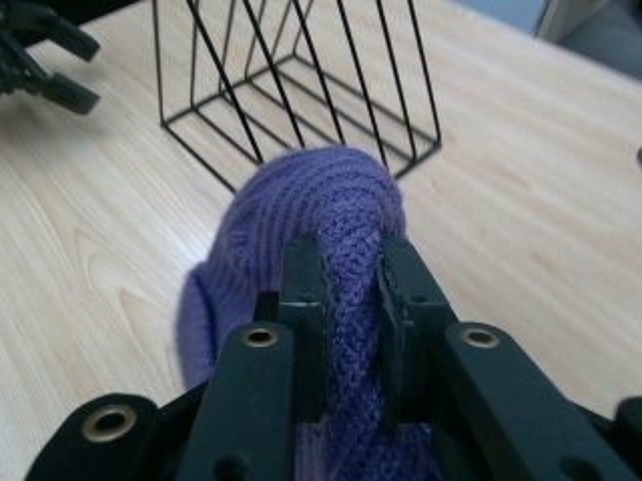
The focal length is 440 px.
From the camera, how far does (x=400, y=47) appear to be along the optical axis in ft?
1.494

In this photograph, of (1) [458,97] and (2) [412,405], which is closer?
(2) [412,405]

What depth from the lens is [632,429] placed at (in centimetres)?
5.5

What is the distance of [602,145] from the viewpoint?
367mm

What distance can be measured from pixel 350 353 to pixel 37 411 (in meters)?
0.245

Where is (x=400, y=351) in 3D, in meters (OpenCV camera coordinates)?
(0.014, 0.020, 0.078)

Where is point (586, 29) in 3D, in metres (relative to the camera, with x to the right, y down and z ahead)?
(0.916, -0.731, 1.519)

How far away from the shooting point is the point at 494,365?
6.4 cm

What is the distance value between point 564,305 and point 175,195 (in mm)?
288

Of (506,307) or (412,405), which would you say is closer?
(412,405)

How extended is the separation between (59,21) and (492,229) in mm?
421

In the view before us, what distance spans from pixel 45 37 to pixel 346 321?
0.451m

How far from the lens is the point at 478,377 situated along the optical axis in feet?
0.200

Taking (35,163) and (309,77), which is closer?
(35,163)

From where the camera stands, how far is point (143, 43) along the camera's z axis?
47.2cm

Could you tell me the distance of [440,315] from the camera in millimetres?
77

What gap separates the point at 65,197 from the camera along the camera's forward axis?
342 mm
